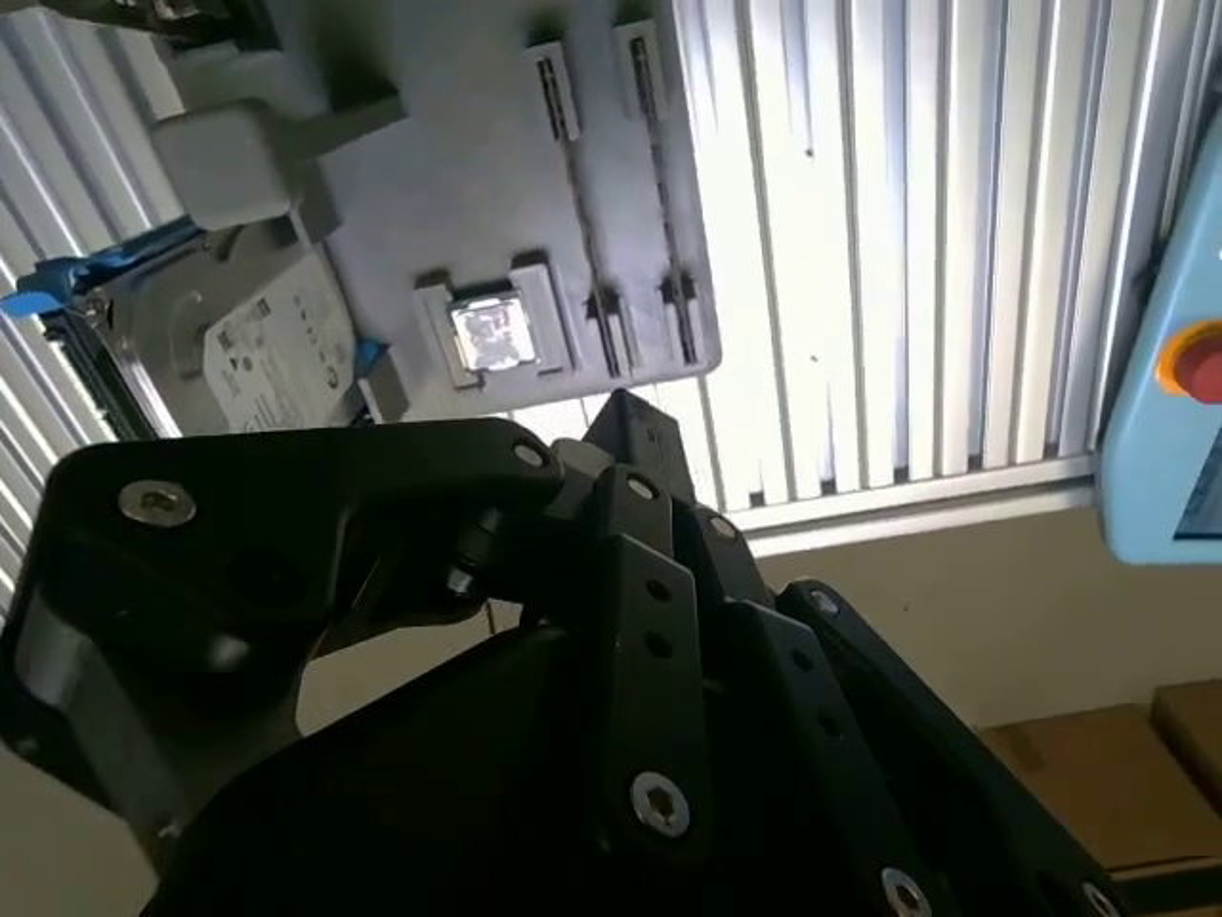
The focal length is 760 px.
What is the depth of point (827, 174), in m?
0.333
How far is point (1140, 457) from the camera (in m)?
0.369
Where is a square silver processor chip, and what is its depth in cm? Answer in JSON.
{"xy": [489, 325], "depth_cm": 35.3}
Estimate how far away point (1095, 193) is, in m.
0.334
